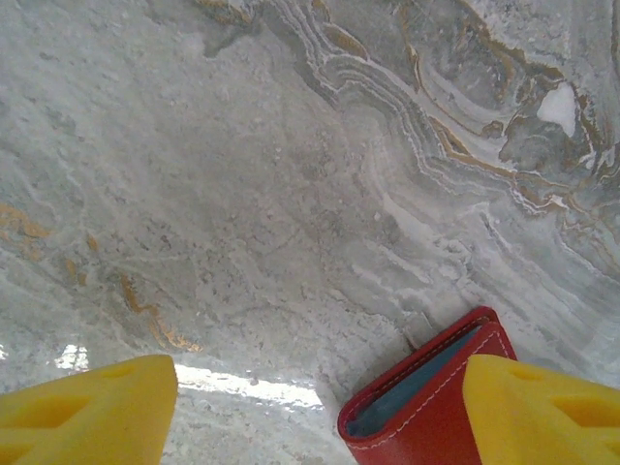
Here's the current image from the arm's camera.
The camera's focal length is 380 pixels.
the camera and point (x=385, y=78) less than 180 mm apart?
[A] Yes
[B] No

[A]

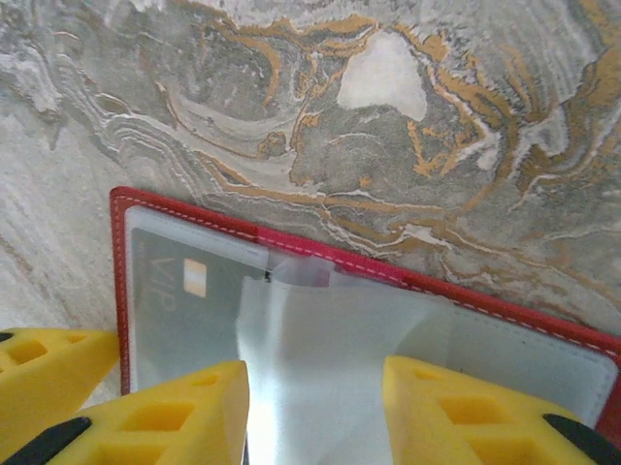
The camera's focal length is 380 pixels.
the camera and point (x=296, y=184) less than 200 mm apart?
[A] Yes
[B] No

[A]

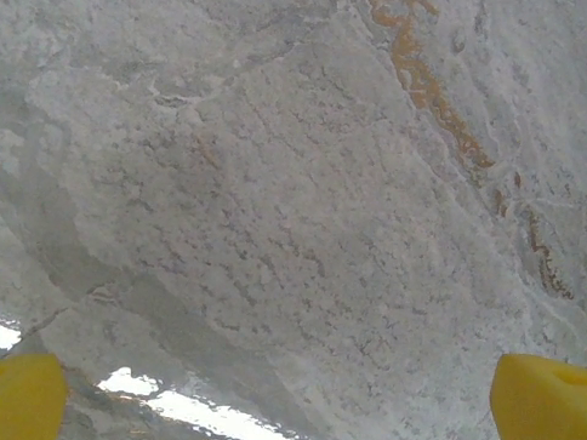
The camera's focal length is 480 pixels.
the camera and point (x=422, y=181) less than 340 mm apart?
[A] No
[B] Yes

[B]

